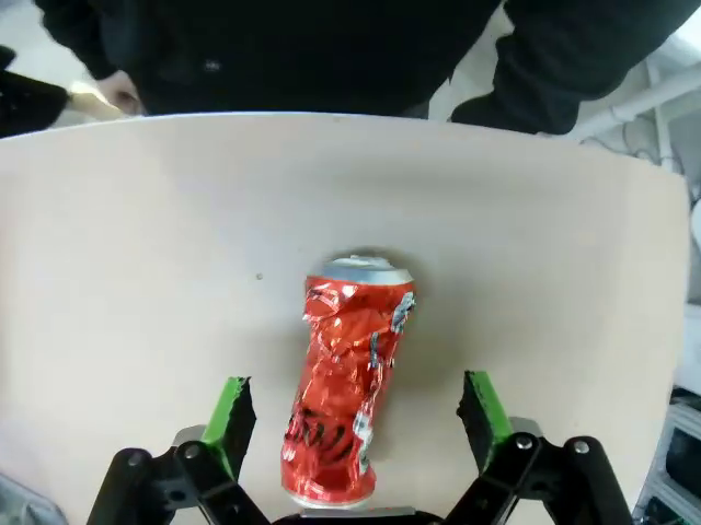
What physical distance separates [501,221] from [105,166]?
0.25m

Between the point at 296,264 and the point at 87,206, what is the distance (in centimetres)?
15.0

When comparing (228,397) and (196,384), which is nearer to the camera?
(228,397)

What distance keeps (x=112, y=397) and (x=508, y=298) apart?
26.2cm

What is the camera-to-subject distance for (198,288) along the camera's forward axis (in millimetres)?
221

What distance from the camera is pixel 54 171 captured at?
0.22 m

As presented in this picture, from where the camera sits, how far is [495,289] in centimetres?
21.9

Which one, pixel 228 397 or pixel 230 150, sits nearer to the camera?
pixel 228 397

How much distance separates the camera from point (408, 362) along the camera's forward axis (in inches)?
8.69

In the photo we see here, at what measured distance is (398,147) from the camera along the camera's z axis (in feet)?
0.72

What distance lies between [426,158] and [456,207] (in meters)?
0.03

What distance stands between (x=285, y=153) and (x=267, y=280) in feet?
0.24

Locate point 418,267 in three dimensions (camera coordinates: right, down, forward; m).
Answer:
(0.038, -0.002, 0.219)

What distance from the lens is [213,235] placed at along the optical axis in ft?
0.72

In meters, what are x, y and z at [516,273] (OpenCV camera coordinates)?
(0.097, 0.002, 0.219)

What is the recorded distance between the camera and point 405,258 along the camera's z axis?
0.22m

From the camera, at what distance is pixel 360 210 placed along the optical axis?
219 millimetres

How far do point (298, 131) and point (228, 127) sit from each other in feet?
0.14

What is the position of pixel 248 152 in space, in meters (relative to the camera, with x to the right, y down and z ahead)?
(-0.060, -0.069, 0.219)

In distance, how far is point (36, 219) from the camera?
0.22 metres
